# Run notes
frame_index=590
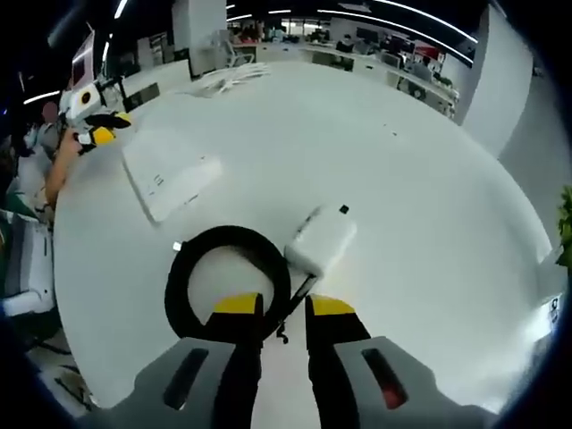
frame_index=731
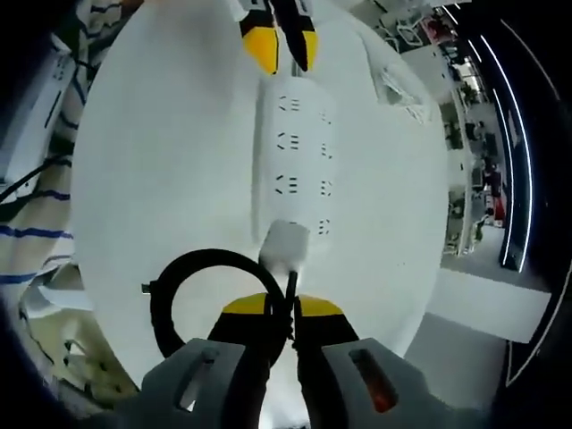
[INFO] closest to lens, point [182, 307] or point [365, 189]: point [182, 307]
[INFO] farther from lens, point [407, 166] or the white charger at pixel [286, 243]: point [407, 166]
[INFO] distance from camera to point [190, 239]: 17.5 cm
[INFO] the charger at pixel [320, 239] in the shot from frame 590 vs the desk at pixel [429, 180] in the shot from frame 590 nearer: the charger
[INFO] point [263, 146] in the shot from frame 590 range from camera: 25.7 cm
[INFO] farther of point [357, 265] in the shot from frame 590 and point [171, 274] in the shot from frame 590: point [357, 265] in the shot from frame 590
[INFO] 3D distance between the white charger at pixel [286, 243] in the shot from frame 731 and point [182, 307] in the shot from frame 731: 14.2 cm
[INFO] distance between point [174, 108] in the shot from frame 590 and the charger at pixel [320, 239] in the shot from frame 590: 48.7 cm
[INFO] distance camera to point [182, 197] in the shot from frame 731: 16.6 cm
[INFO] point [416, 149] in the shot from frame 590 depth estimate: 30.3 cm
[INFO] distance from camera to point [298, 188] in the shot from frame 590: 21.1 cm
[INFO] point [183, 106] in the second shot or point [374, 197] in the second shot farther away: point [374, 197] in the second shot
